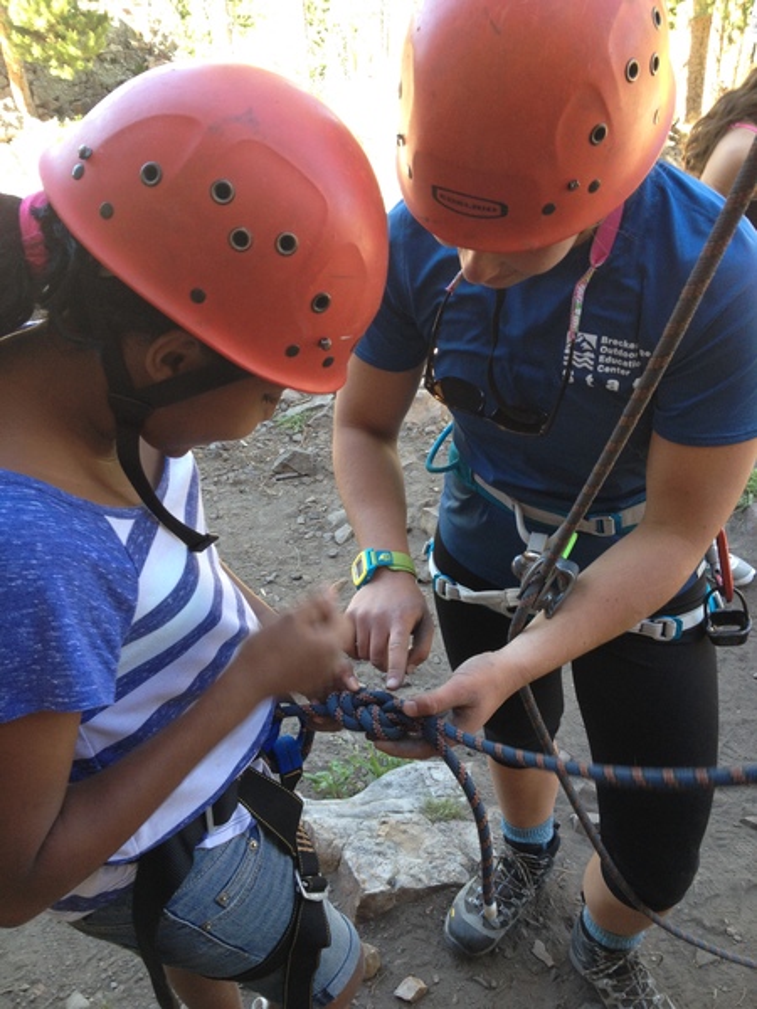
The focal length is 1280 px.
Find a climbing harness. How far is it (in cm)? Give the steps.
Location: (512, 604)
Endpoints: (431, 581), (747, 631)
Size in pixels = sqrt((747 - 431)**2 + (631 - 581)**2) = 320 px
Actual size ~ 33.5 cm
Depth = focal length * actual size / size in pixels = 1280 * 33.5 / 320 = 134.0 cm
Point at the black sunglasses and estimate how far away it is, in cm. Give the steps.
Location: (476, 396)
Endpoints: (431, 342), (554, 417)
Size in pixels = sqrt((554 - 431)**2 + (417 - 342)**2) = 144 px
Actual size ~ 14.4 cm
Depth = focal length * actual size / size in pixels = 1280 * 14.4 / 144 = 128.0 cm
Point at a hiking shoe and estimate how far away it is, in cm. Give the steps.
Location: (507, 895)
Endpoints: (453, 947), (559, 838)
Size in pixels = sqrt((559 - 453)**2 + (947 - 838)**2) = 152 px
Actual size ~ 19.2 cm
Depth = focal length * actual size / size in pixels = 1280 * 19.2 / 152 = 161.7 cm
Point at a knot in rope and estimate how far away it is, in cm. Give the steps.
Location: (372, 717)
Endpoints: (280, 705), (443, 730)
Size in pixels = sqrt((443 - 280)**2 + (730 - 705)**2) = 165 px
Actual size ~ 15.7 cm
Depth = focal length * actual size / size in pixels = 1280 * 15.7 / 165 = 121.8 cm
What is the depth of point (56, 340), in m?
1.00
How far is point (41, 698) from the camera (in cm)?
92.4
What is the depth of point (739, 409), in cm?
115.6
